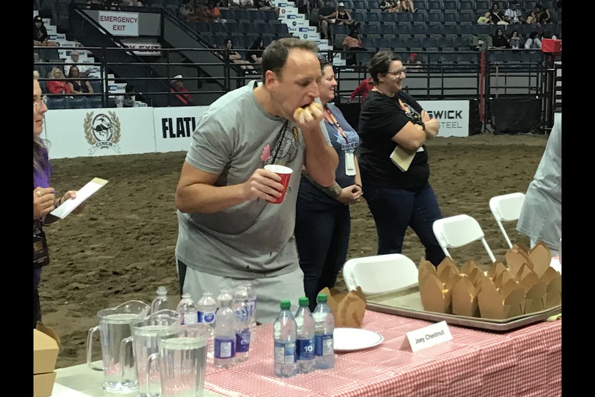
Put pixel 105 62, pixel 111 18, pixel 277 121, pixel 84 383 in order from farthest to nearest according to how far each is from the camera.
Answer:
1. pixel 111 18
2. pixel 105 62
3. pixel 277 121
4. pixel 84 383

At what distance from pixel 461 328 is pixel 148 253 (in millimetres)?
4344

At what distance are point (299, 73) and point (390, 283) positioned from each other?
1191mm

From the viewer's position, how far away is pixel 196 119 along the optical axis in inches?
500

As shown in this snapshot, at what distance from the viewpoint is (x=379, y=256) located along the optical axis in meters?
3.39

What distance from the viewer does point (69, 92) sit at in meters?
13.5

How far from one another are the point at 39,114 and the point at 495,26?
20.0 meters

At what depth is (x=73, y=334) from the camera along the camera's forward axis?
14.9ft

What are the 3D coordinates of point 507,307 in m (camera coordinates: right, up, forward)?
(0.71, -0.37, 2.58)

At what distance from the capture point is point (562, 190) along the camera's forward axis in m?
1.33

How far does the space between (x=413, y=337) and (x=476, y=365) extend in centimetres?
21

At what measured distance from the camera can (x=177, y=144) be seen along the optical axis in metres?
12.5

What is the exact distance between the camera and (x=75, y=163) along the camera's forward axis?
10.9 metres

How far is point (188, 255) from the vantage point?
2867 mm

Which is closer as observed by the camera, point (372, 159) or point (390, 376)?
point (390, 376)

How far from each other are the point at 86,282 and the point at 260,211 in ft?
10.9

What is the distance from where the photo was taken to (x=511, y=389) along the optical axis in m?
2.47

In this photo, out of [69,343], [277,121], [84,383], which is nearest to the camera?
[84,383]

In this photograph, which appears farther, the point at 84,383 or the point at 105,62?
the point at 105,62

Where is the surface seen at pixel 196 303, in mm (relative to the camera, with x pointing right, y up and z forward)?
(-369, -382, 2783)

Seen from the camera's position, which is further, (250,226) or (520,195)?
(520,195)

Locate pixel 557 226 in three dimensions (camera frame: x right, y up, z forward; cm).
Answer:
(131, -14, 387)

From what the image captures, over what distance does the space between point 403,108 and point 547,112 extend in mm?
12569
